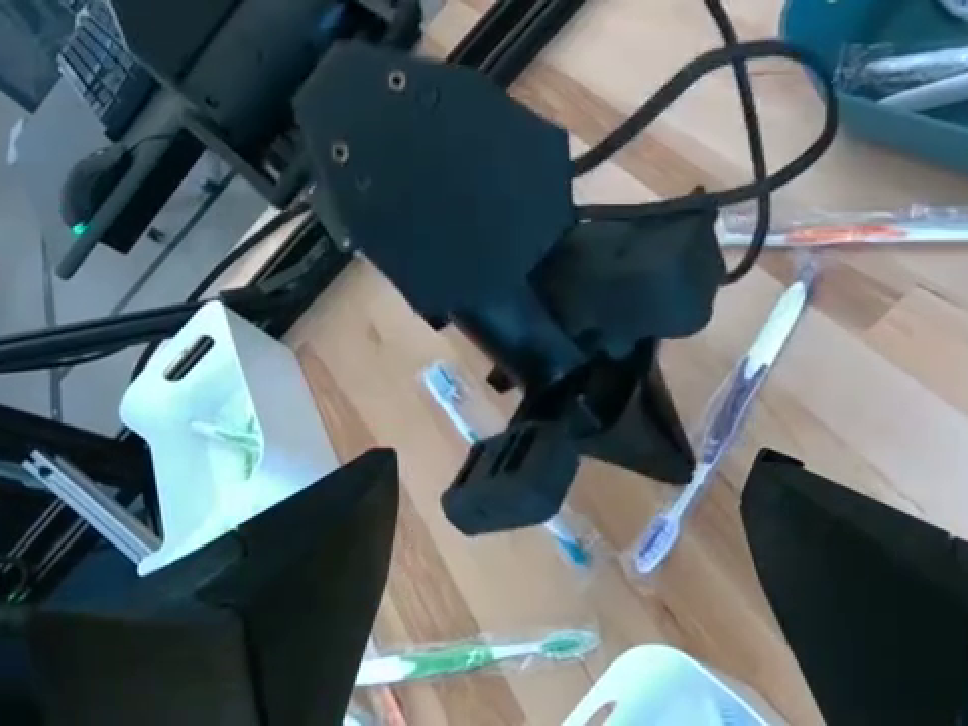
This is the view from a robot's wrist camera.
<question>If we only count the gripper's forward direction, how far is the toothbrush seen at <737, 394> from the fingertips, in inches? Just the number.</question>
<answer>9.1</answer>
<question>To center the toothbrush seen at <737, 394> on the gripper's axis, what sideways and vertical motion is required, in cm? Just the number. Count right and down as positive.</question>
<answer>11.1, 8.3</answer>
